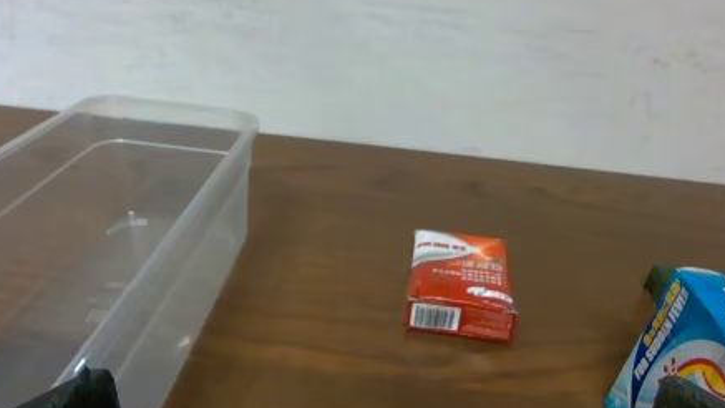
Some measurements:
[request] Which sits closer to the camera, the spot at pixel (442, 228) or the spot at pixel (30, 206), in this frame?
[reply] the spot at pixel (30, 206)
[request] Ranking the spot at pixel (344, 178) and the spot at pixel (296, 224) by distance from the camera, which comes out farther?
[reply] the spot at pixel (344, 178)
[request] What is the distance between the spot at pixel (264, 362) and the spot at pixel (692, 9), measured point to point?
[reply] 20.0 inches
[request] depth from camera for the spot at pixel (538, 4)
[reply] 20.5 inches
